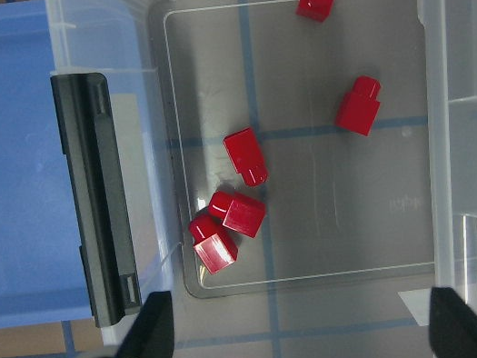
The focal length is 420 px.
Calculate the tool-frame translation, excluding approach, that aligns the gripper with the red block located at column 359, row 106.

right by 7.8 cm / up by 6.8 cm

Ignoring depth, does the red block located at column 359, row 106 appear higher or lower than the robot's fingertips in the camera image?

higher

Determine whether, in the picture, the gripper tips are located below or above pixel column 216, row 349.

above

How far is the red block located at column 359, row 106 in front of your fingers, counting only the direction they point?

26.6 cm

